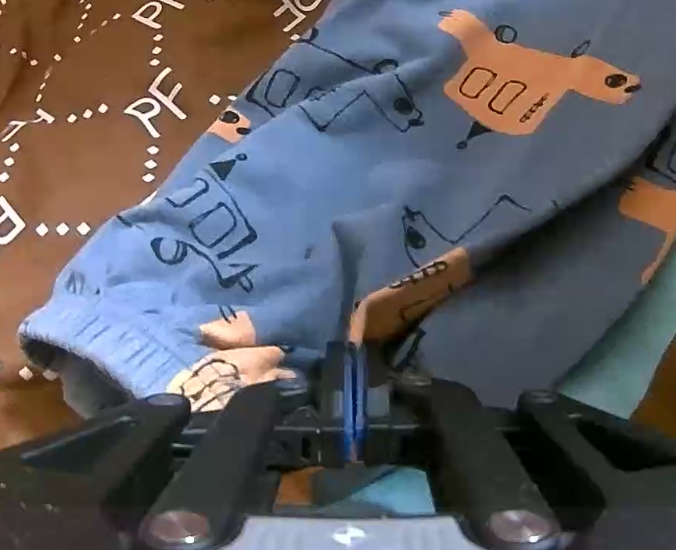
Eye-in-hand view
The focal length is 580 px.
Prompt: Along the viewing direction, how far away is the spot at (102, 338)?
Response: From where the picture was taken, the spot at (102, 338) is about 0.149 m away.

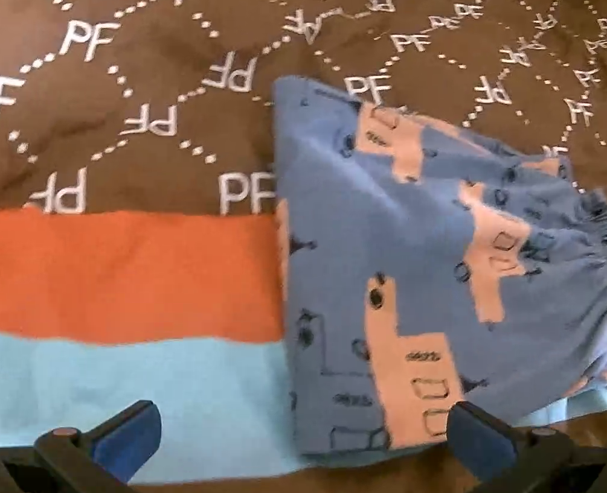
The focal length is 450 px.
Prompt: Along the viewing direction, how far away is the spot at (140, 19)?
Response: From where the picture was taken, the spot at (140, 19) is about 0.244 m away.

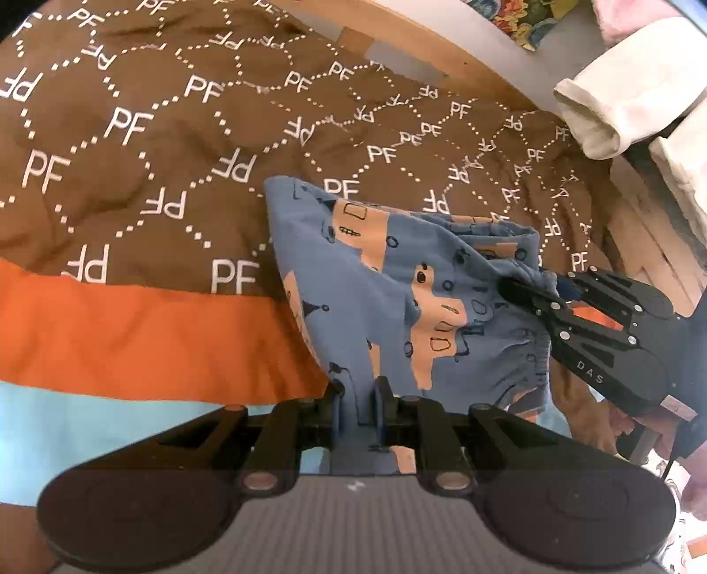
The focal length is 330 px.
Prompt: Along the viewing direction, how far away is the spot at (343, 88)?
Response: From where the picture was taken, the spot at (343, 88) is about 0.343 m away.

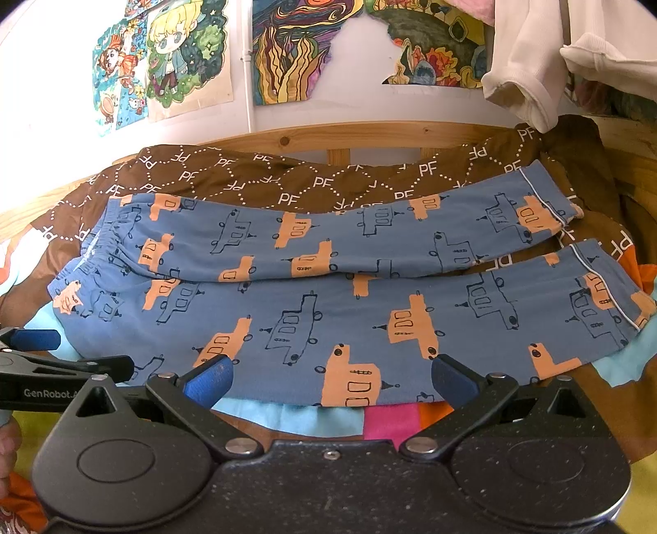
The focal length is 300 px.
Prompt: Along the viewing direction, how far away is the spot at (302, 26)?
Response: From where the picture was taken, the spot at (302, 26) is about 0.499 m away.

